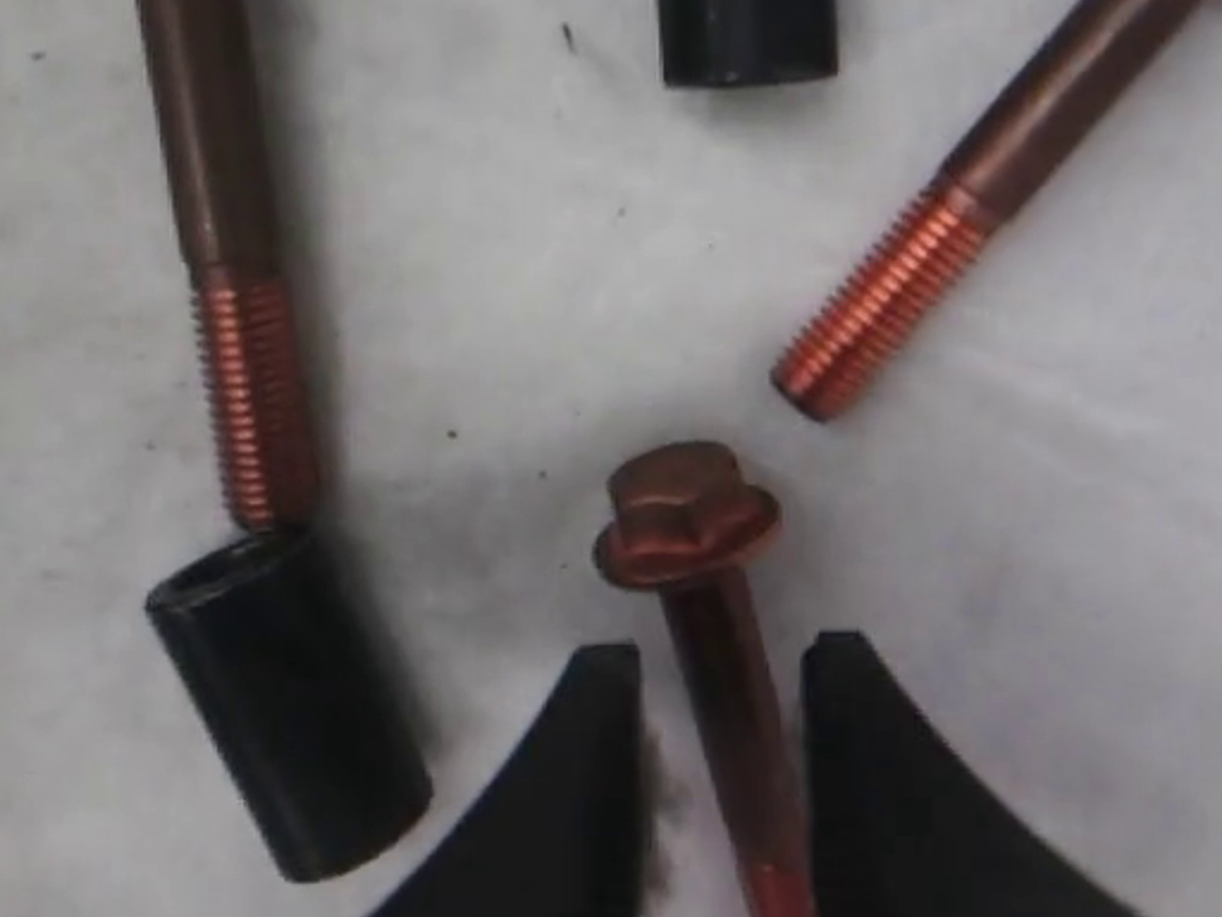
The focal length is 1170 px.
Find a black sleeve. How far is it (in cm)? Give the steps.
Position in the image: (287, 703)
Edges: (220, 551), (376, 854)
Apparent size = √((376 - 220)² + (854 - 551)²) = 341 px
Real size ≈ 3.8 cm
Distance from the camera = focal length · real size / apparent size = 1170 · 3.8 / 341 = 13.0 cm
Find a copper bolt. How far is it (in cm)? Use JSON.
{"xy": [688, 517], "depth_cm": 12.6}
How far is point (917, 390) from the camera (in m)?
0.14
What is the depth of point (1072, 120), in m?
0.12
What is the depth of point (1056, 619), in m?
0.15
